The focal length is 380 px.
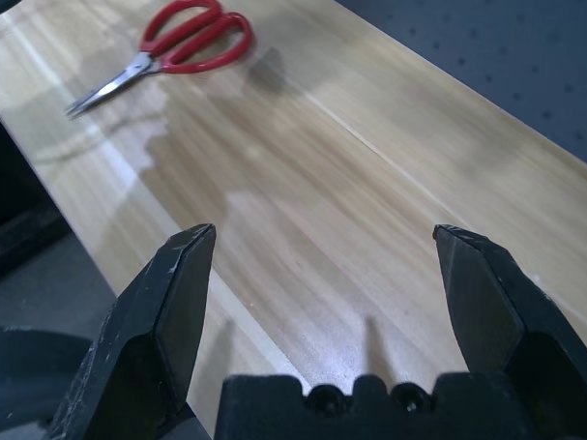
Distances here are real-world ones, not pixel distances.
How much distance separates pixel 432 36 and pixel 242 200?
0.628 feet

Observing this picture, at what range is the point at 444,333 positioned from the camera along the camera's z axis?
0.665ft

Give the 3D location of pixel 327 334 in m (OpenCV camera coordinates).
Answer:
(0.018, 0.061, 0.205)

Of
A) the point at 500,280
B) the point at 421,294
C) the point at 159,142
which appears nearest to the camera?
the point at 500,280

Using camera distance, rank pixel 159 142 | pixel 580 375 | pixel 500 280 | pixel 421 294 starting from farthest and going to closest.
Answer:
pixel 159 142 → pixel 421 294 → pixel 500 280 → pixel 580 375

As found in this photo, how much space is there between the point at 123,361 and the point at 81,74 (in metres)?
0.31

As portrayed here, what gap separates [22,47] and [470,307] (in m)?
0.40

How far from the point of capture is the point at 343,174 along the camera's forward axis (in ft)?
0.84

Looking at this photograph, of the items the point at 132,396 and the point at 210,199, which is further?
the point at 210,199

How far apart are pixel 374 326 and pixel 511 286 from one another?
127 millimetres

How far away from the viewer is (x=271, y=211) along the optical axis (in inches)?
9.58

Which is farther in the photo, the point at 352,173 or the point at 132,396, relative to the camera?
the point at 352,173

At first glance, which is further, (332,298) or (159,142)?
(159,142)

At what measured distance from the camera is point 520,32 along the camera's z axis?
0.23 m

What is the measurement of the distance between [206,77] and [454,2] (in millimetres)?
191

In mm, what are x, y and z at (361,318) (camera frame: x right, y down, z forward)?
(37, 54, 208)

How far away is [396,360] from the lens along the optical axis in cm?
19.7

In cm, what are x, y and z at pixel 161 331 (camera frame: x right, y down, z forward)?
(-2.7, 2.3, 7.9)

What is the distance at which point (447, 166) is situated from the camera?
0.26 metres

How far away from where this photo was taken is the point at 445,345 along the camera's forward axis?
0.655 feet

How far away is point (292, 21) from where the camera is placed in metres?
0.34

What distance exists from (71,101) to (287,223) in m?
0.20

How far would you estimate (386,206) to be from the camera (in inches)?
9.53
